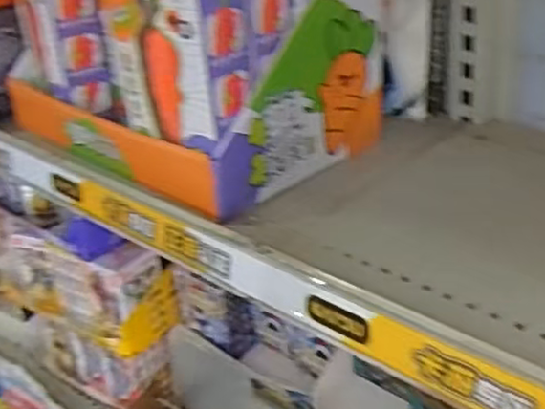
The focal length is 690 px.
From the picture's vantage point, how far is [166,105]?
0.492m

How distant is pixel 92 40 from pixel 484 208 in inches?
13.81

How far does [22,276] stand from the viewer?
868mm

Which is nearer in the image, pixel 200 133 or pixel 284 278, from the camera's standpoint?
pixel 284 278

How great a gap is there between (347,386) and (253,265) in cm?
25.7

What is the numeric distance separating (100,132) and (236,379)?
1.381ft

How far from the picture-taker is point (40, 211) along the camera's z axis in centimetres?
79.3

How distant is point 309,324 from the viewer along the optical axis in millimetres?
422

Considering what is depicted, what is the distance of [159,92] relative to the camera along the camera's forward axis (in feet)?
1.603

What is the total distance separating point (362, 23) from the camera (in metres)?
0.525

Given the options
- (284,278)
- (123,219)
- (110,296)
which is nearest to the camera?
(284,278)

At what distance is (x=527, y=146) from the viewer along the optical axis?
548 mm

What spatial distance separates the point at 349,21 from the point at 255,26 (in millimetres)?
84

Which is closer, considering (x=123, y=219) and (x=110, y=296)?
(x=123, y=219)

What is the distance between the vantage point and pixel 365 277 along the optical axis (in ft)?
1.354

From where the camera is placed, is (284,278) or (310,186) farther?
(310,186)

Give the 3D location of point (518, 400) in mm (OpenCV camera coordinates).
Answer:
(118, 93, 332)

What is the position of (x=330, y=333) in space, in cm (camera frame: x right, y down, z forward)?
(3.4, 7.6, 41.3)

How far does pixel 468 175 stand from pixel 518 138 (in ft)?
0.289

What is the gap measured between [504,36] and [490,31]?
0.056 feet

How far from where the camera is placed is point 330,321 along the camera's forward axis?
40.8 cm

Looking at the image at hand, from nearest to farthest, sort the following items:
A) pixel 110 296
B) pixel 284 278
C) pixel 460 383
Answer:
pixel 460 383 < pixel 284 278 < pixel 110 296

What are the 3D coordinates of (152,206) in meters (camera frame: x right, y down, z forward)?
(-0.087, 0.001, 0.510)
